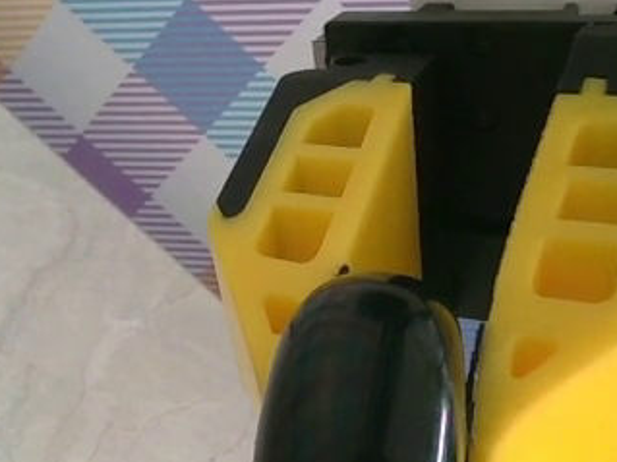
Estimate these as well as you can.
| nearer of pixel (x=331, y=335) and pixel (x=250, y=68) | pixel (x=331, y=335) |
| distant one of pixel (x=64, y=414), pixel (x=528, y=86) | pixel (x=64, y=414) |
| pixel (x=528, y=86) distance from pixel (x=521, y=273) (cm) | 6 |
| lens-to-pixel (x=225, y=360) distance (cm) | 64 |
| pixel (x=521, y=273) distance from lens (cm) | 10 |
| viewer distance to pixel (x=592, y=319) (cm) | 9 |
| pixel (x=64, y=414)–pixel (x=331, y=335) distance (cm) | 46 |
